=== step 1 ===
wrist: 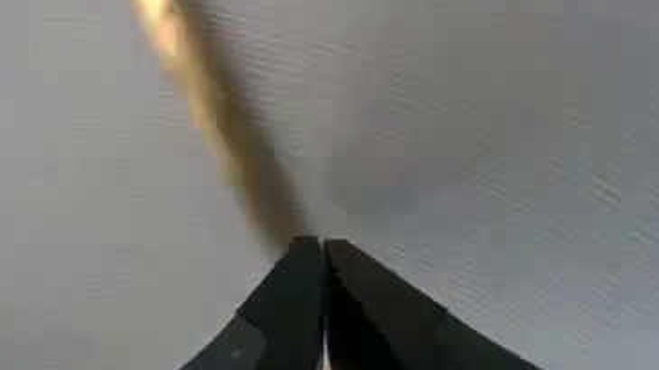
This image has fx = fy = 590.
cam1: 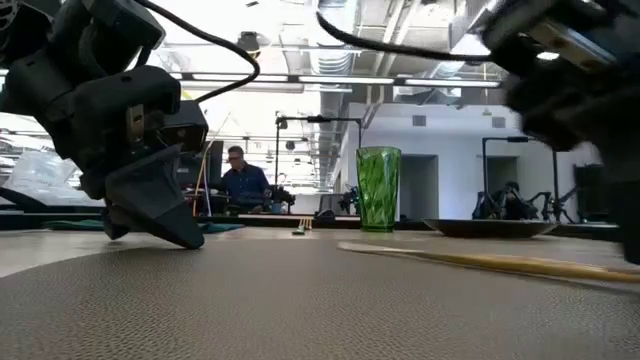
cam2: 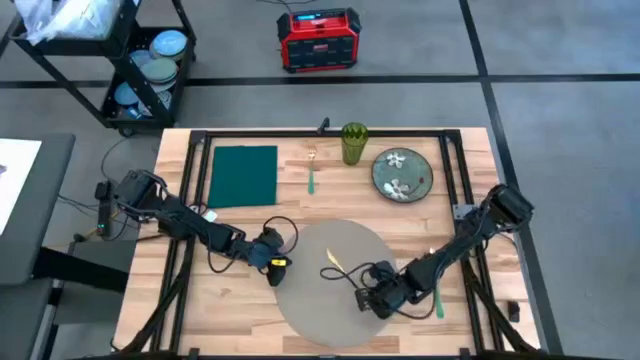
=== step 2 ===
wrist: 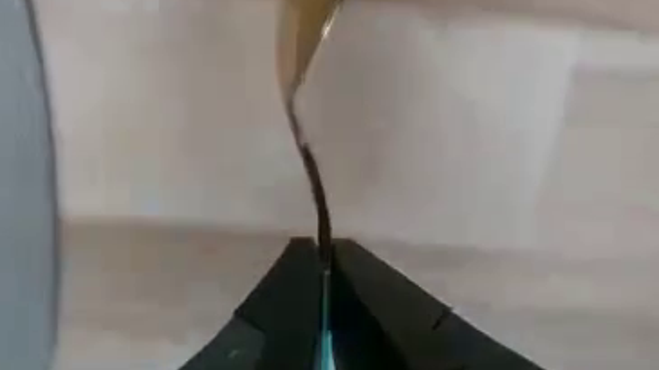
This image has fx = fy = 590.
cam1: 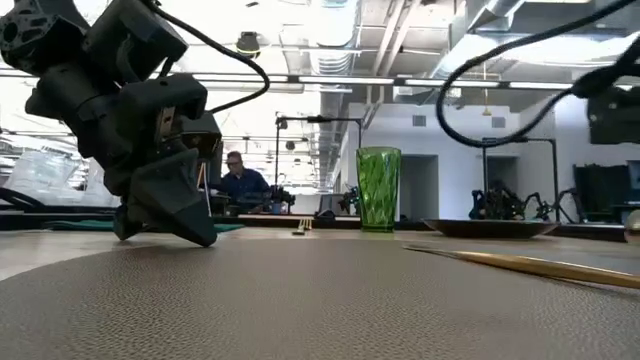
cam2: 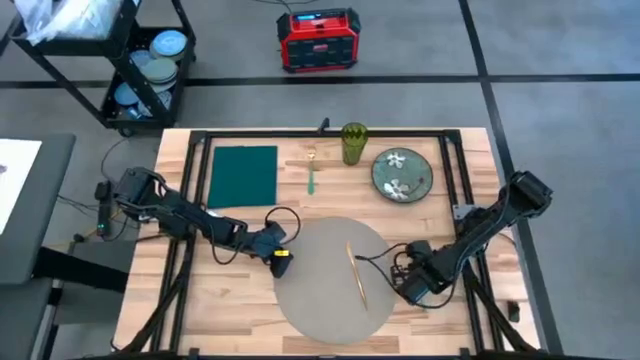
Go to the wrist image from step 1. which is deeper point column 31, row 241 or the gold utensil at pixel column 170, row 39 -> point column 31, row 241
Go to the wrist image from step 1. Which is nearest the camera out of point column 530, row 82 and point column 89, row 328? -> point column 530, row 82
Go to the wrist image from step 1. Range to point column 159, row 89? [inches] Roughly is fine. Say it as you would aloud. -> five inches
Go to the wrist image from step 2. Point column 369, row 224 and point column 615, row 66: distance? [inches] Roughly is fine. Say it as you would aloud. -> two inches
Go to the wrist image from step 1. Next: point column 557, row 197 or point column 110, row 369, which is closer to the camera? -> point column 557, row 197
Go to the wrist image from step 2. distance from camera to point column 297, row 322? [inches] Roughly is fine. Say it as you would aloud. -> three inches
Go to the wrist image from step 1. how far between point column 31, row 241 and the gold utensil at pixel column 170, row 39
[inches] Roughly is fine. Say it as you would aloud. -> three inches
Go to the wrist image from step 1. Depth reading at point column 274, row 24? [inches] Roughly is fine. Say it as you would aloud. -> four inches
